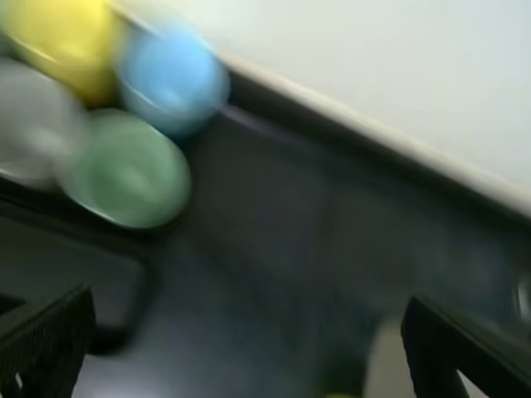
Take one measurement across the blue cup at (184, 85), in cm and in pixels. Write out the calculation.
Actual size: about 8.9 cm
Opposite edges: (122, 46), (219, 108)
Size in pixels = sqrt((219 - 122)^2 + (108 - 46)^2) = 115 px
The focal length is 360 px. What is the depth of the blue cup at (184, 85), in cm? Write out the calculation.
Depth = focal length * actual size / size in pixels = 360 * 8.9 / 115 = 27.9 cm
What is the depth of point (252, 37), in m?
0.301
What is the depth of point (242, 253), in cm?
38.7
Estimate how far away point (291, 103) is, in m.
0.369
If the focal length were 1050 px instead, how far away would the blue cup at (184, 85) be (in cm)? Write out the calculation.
Depth = focal length * actual size / size in pixels = 1050 * 8.9 / 115 = 81.3 cm
